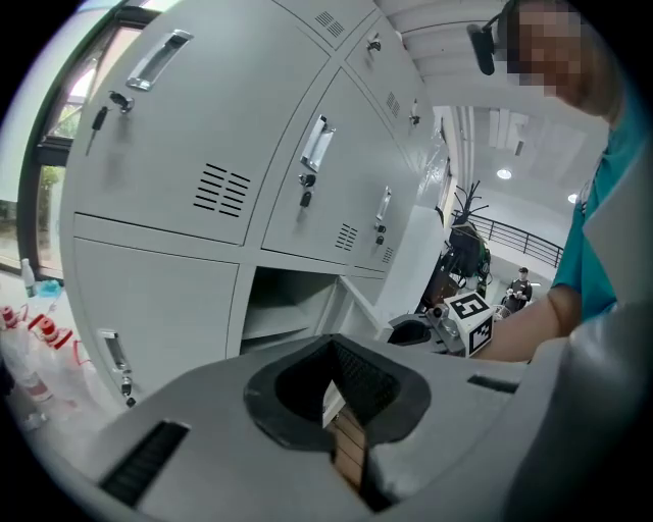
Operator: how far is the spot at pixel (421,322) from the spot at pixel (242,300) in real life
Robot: ~32.8 centimetres.
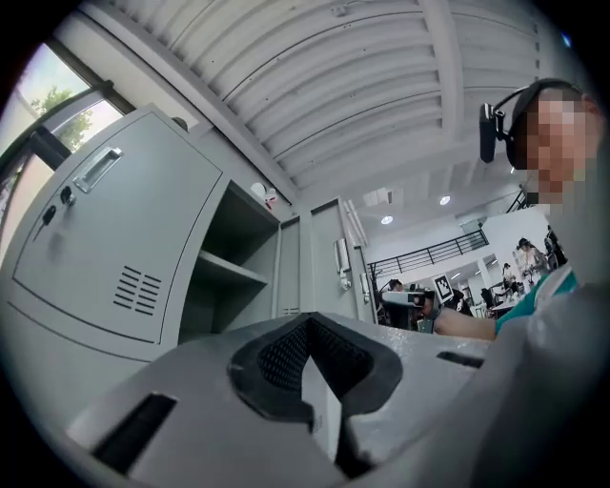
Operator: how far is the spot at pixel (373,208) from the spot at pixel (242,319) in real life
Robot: ~541.3 centimetres.
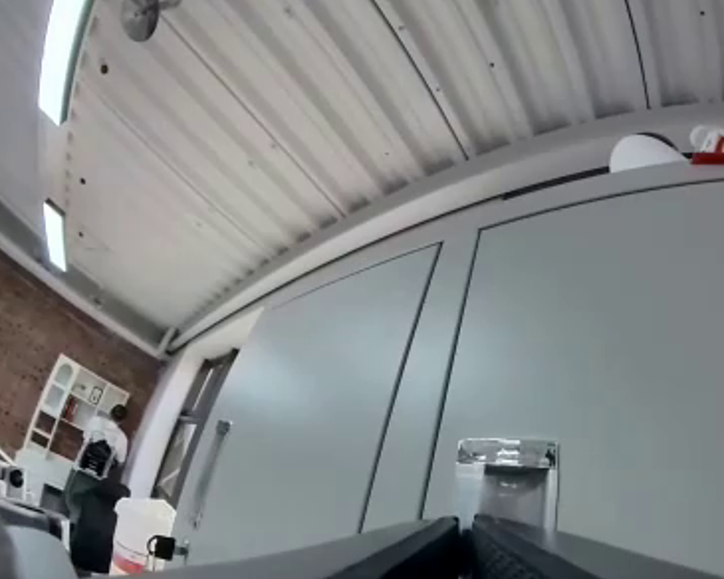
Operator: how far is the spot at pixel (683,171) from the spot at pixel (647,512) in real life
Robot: ~19.8 centimetres.
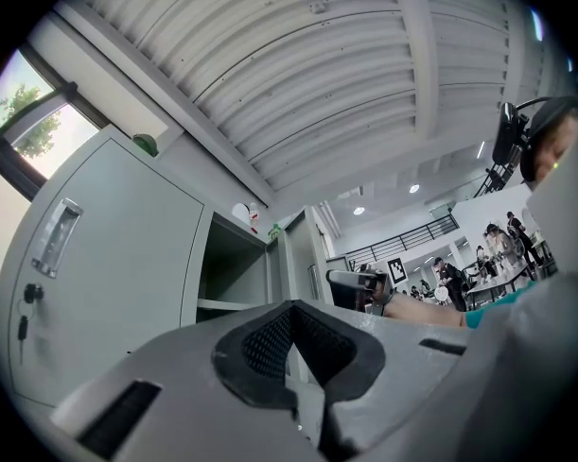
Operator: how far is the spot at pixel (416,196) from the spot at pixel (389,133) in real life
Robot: ~582.8 centimetres.
